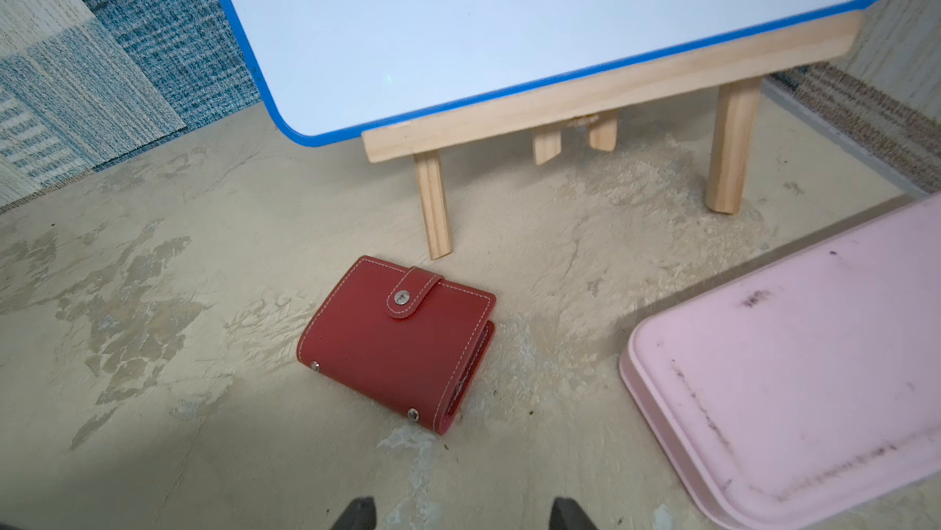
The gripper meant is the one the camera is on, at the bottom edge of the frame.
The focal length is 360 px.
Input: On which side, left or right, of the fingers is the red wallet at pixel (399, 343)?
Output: left
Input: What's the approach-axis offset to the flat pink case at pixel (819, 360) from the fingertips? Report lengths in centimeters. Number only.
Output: 6.3
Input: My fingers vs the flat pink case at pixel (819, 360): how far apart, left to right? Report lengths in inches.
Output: right 5.8
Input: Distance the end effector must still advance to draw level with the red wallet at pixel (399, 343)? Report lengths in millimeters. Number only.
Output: 117
